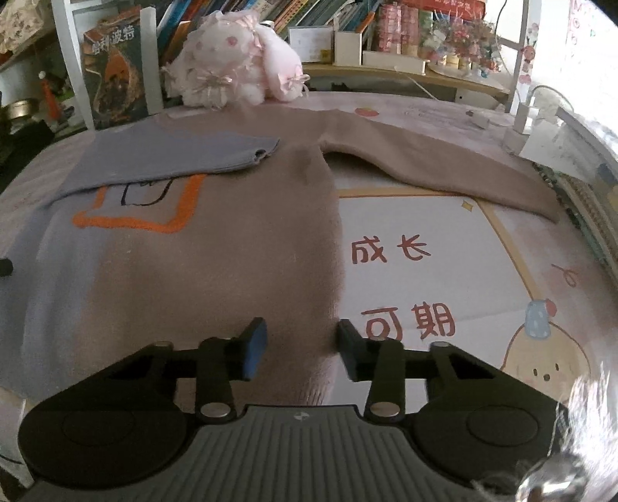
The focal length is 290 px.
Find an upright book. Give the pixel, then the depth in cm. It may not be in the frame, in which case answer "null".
x=114, y=73, 37.4 cm
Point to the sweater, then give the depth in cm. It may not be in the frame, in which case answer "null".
x=216, y=263, 19.3 cm
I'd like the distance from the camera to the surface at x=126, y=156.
31.8 cm
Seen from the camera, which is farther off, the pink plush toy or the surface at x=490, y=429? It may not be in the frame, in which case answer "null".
the pink plush toy
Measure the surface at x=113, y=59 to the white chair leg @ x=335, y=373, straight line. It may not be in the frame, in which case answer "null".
null
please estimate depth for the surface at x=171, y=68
40.7 cm
